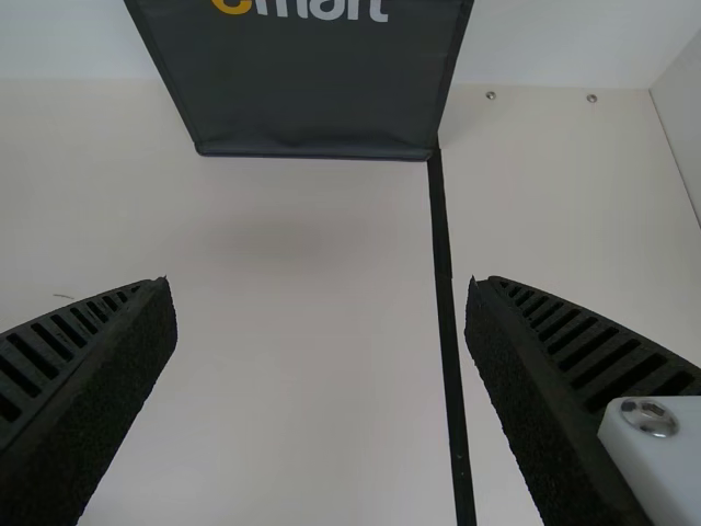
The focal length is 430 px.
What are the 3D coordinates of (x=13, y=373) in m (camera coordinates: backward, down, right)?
(-0.075, 0.020, -0.060)

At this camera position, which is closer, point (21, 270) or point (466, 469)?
point (466, 469)

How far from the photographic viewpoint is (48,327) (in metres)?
0.085

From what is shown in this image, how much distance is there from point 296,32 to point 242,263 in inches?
9.43

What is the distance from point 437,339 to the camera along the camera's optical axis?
448 millimetres

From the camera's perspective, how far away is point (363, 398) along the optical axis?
0.421 meters

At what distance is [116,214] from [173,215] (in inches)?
2.64

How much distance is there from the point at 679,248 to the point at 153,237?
61.3cm

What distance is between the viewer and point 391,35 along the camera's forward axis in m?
0.394

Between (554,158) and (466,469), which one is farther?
(554,158)

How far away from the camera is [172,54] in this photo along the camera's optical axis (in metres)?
0.412

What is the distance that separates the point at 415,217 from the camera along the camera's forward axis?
508 millimetres

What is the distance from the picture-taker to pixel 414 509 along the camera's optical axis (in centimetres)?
38.3

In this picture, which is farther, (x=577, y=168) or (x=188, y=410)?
(x=577, y=168)

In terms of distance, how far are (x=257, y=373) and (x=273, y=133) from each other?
0.900 ft

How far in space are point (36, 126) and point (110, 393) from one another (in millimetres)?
626

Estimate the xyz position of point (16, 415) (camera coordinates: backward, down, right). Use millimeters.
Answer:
(-69, 25, -54)

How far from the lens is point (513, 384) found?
8.6 centimetres

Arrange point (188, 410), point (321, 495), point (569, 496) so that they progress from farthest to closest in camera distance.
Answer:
1. point (188, 410)
2. point (321, 495)
3. point (569, 496)

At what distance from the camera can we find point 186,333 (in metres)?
0.443

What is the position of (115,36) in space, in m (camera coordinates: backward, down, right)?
(-0.535, -0.284, -0.296)

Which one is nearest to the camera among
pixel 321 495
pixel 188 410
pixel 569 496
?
pixel 569 496

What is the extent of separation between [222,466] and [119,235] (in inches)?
11.03
